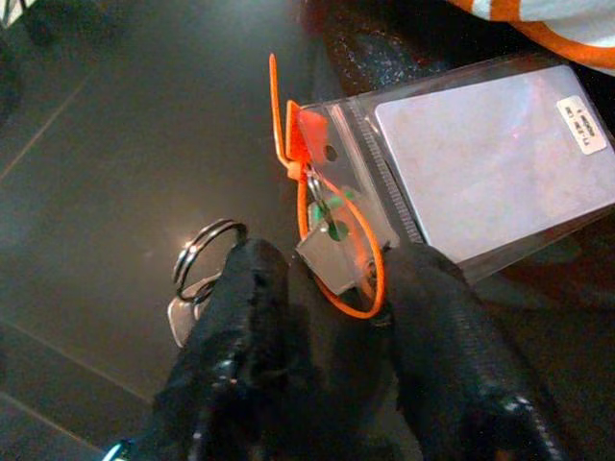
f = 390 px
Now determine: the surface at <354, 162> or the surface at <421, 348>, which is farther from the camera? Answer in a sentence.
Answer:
That would be the surface at <354, 162>.
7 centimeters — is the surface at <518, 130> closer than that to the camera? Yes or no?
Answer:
No
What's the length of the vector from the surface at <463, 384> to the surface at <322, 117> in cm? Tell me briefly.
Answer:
Around 8.4 centimeters.
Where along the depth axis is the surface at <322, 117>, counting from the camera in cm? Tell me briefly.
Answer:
11.8 centimeters, roughly.
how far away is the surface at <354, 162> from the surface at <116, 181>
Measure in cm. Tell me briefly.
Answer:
8.7 centimeters or so.
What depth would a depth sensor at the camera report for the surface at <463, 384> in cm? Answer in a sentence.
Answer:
It's about 5.9 centimeters away.
